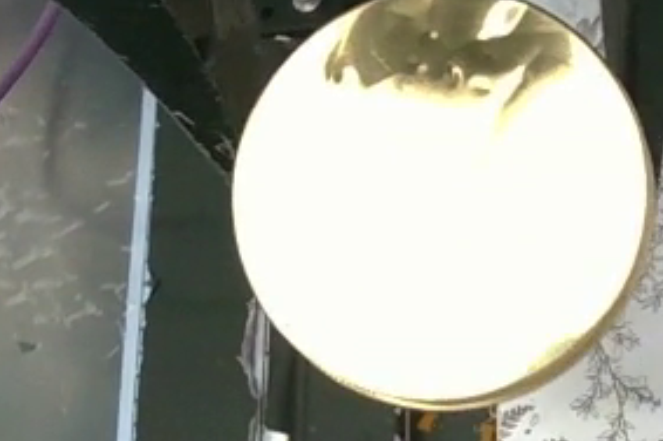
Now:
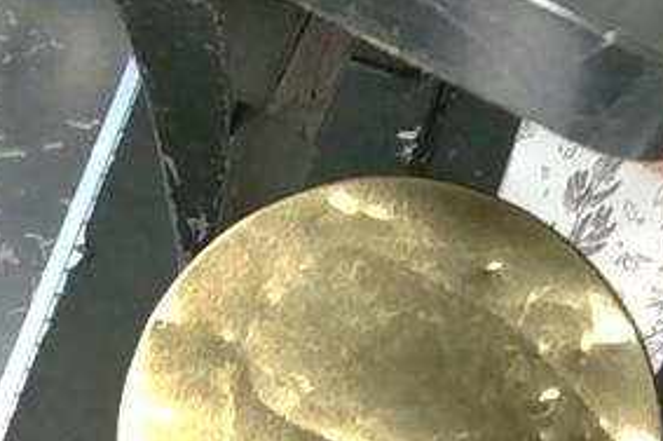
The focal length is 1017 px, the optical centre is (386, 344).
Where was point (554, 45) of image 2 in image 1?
moved
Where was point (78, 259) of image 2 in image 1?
[149, 292]
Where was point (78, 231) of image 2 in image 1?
[143, 269]
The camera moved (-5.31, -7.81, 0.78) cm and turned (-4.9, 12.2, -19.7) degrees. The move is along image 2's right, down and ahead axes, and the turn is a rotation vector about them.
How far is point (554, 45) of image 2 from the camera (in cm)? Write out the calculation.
Same point in image 1: it moved, so can't triangulate
Depth by eye ≈ 6.1 cm
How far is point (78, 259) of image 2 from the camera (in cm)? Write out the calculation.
Same point in image 1: (149, 292)
Lens distortion: small
Without the rotation = (149, 292) rotated by (4.9, -12.2, 19.7) degrees = (-44, 75)
Shift in y = 75 - 259 = -184 px
Pixels from centre = 75 - 344 = -269 px
Depth = (focal length * move down - pixels from centre * move ahead) / shift = (1017 * (-7.81) - (-269) * 0.78) / (-184) = (-7942.77 - (-209.82)) / (-184) = -7732.95 / (-184) = 42.0 cm
